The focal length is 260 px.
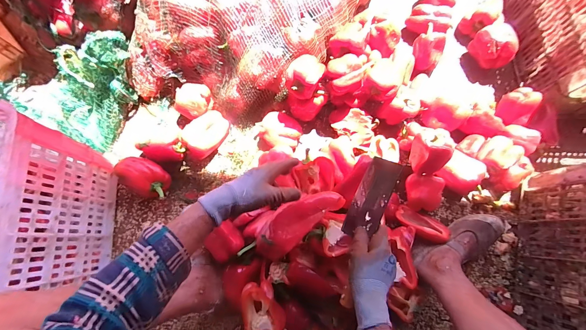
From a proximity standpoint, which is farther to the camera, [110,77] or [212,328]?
[110,77]

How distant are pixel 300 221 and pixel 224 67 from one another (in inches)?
17.23

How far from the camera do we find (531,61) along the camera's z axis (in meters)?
0.73

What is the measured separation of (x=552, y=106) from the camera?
0.66 meters

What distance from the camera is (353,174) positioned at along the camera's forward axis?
0.58 m

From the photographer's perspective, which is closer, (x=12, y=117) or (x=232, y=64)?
(x=12, y=117)

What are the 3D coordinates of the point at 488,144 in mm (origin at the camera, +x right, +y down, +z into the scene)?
(479, -51, 646)

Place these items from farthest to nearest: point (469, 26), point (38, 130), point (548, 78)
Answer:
1. point (469, 26)
2. point (548, 78)
3. point (38, 130)

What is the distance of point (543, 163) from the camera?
0.70 metres

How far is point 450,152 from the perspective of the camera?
555 millimetres

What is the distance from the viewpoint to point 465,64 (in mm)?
805

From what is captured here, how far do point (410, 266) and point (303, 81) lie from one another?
1.452 ft

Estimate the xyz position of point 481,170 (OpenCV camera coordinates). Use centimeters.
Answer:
(44.0, 1.2, 61.7)

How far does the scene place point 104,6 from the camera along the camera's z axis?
2.152ft

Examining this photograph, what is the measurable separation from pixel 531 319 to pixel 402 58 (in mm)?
675

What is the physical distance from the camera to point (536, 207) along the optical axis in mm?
620

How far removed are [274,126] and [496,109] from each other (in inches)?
23.73

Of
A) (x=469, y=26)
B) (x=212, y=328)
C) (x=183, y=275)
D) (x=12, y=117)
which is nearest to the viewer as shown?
(x=183, y=275)

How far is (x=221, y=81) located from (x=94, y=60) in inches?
11.35

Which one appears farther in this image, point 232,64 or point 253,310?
point 232,64

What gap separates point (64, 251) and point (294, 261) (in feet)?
1.48

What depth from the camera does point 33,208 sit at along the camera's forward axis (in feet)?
1.49

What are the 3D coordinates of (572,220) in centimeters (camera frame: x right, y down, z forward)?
(55.9, 11.2, 52.8)
